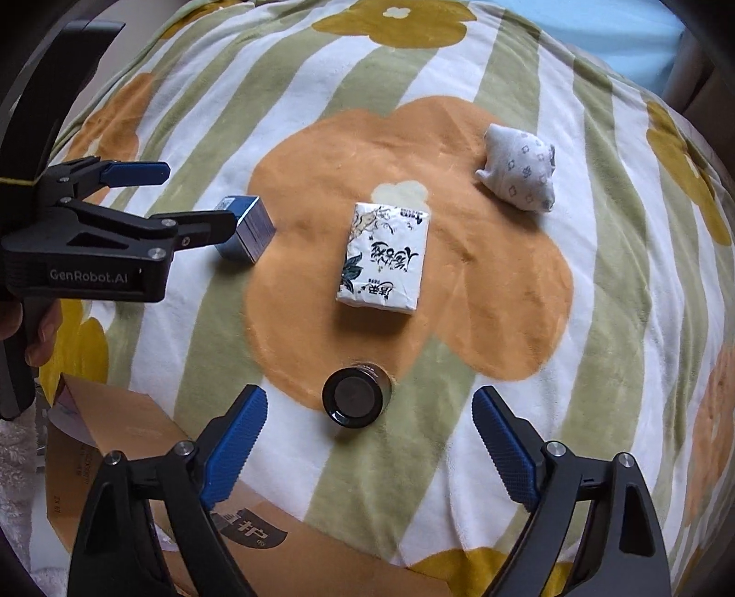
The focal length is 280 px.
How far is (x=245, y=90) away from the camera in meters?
0.282

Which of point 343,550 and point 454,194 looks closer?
point 343,550

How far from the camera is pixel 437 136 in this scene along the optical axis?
0.731 feet

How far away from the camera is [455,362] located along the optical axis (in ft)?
0.542

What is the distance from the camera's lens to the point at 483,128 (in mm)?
220

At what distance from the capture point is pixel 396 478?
0.500 ft

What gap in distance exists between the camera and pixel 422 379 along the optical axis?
0.167 m

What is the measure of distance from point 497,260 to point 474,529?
0.179 metres

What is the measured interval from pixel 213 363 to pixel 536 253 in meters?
0.254

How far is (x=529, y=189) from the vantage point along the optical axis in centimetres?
16.7

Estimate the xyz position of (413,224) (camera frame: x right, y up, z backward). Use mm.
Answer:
(29, 54, -167)

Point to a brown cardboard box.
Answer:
[137,450]

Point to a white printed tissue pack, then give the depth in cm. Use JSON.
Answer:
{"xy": [384, 256], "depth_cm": 16.5}

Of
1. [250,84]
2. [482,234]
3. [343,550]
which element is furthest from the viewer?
[250,84]

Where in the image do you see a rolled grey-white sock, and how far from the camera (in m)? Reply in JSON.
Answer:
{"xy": [519, 169], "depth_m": 0.165}

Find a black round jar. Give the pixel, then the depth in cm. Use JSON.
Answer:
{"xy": [356, 398], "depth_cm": 14.8}

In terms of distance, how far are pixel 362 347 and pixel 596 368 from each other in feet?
0.523

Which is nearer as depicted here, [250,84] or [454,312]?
[454,312]

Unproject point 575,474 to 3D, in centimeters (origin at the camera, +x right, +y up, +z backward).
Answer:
(5.9, -4.6, -5.3)

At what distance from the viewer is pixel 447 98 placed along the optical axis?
0.239 metres

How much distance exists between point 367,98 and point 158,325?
1.059 feet
